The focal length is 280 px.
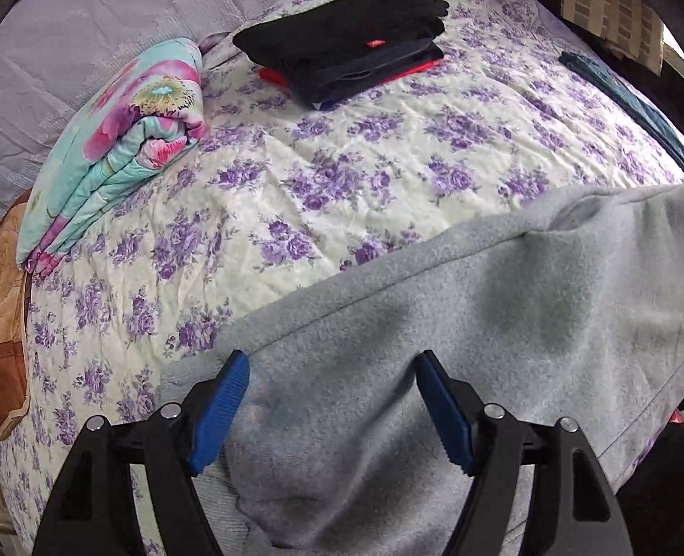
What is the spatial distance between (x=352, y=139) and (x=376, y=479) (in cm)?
28.0

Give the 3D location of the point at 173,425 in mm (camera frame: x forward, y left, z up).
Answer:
(63, 49, -43)

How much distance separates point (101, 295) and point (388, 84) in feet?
1.42

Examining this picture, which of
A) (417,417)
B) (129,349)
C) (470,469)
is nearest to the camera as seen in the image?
(470,469)

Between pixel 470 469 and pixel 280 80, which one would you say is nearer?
pixel 470 469

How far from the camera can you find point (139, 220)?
0.26 m

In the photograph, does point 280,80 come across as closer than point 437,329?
No

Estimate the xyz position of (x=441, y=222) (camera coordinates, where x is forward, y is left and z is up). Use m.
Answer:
(0.207, -0.077, 0.043)

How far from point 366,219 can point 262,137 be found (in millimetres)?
172

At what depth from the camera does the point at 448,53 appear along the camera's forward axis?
13.28 inches

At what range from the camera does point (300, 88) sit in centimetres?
26.9

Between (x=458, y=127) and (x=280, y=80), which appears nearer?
(x=458, y=127)

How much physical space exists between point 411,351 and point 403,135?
0.22m

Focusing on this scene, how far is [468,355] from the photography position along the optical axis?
0.13 meters

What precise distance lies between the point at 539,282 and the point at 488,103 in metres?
0.26

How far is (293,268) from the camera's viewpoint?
20.3cm

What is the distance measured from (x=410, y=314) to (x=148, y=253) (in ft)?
0.83

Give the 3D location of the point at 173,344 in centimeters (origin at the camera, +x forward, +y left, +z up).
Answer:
(19.1, 13.4, -5.3)

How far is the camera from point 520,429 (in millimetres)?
61

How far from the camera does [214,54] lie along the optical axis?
1.438 ft

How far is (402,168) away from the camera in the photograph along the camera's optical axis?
236mm

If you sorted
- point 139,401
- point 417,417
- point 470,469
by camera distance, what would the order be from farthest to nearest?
point 139,401, point 417,417, point 470,469

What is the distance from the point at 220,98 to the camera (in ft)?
1.20
